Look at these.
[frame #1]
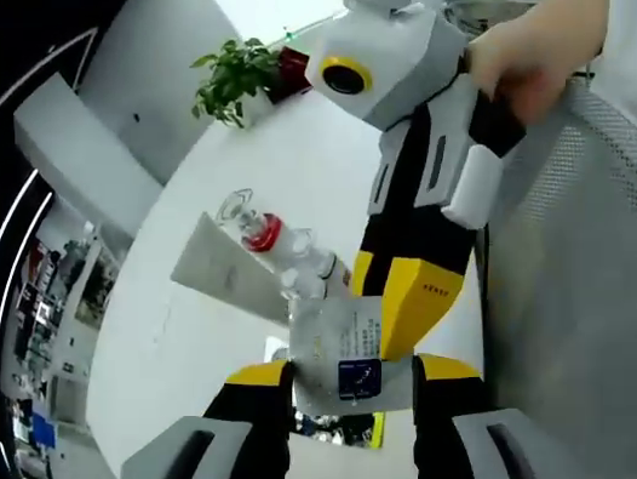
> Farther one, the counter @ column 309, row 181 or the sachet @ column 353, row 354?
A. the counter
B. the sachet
A
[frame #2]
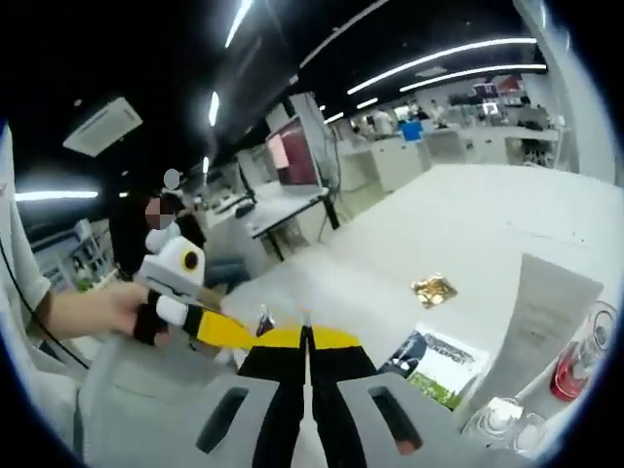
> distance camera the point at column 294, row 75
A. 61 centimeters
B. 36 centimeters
B
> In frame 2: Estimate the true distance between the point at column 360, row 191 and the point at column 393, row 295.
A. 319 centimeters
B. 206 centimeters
A
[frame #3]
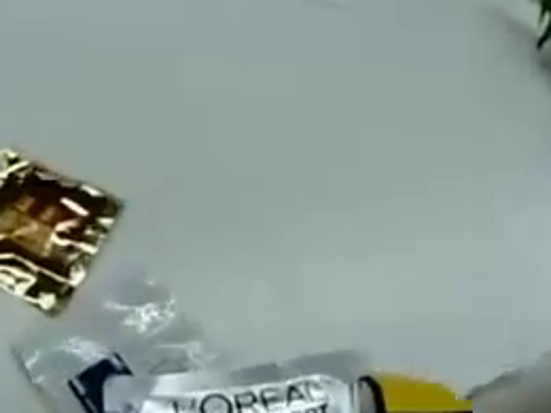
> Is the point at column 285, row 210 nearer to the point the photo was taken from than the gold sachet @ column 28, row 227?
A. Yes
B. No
B
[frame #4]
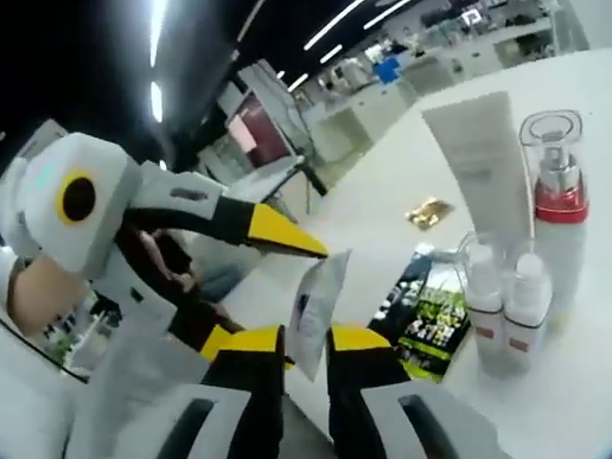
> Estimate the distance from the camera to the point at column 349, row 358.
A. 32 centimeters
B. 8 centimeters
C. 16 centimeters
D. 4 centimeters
B
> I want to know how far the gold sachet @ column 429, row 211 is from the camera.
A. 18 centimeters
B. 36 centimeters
B
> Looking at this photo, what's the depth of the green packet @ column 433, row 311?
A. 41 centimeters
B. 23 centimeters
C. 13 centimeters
B
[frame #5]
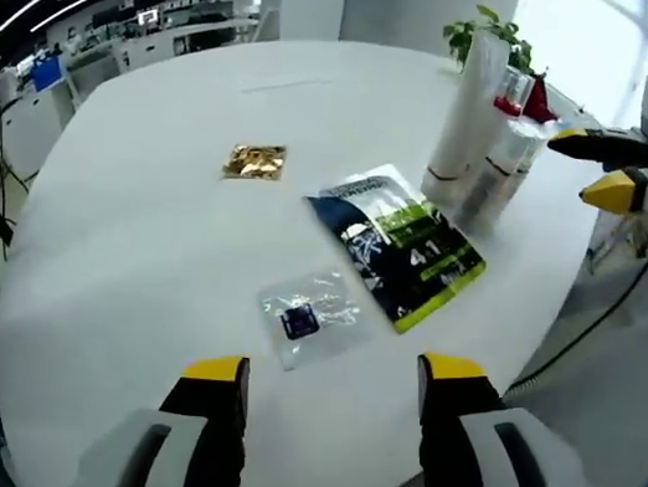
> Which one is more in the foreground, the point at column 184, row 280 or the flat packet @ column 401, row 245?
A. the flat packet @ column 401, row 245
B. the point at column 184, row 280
B
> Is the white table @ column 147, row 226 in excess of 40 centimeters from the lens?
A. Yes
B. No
B
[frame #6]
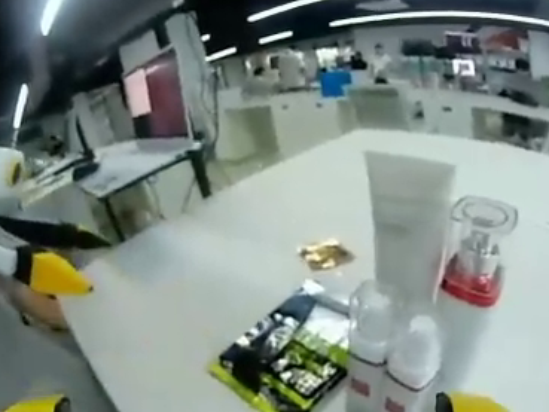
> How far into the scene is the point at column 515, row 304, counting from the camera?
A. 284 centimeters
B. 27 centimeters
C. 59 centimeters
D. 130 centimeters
B
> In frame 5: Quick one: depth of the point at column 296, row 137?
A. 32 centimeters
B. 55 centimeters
A
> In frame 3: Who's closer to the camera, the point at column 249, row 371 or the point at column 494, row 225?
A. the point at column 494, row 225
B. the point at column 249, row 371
B
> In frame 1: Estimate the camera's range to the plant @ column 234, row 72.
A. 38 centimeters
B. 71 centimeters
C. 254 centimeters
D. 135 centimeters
B
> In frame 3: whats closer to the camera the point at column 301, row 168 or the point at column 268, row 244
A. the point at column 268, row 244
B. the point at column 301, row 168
A
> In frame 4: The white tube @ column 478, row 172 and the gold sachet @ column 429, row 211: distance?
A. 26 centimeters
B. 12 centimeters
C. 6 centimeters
A
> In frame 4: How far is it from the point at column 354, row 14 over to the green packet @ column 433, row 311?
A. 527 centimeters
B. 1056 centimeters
A
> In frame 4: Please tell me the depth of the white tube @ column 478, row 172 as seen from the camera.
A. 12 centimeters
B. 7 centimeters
A
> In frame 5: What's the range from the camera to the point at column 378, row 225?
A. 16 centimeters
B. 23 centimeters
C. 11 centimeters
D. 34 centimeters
B
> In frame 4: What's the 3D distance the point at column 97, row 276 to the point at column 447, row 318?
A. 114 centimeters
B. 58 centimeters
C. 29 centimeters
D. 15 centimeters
C
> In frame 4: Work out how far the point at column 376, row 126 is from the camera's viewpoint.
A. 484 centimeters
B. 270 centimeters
B
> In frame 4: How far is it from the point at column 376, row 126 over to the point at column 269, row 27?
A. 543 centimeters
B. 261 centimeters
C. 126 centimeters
B
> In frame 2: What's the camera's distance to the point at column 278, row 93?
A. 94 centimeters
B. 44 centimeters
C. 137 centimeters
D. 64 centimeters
B
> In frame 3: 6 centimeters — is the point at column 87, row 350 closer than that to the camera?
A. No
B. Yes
A
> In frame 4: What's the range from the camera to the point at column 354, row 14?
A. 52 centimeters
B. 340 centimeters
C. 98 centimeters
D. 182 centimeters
B
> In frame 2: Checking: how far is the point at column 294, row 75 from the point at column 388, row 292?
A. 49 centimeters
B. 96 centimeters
A
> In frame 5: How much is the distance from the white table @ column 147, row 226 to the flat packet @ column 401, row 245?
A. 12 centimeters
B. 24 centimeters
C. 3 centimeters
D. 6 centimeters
B
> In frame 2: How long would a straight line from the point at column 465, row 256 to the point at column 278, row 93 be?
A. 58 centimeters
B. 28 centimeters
A
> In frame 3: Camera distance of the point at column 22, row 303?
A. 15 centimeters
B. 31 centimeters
A
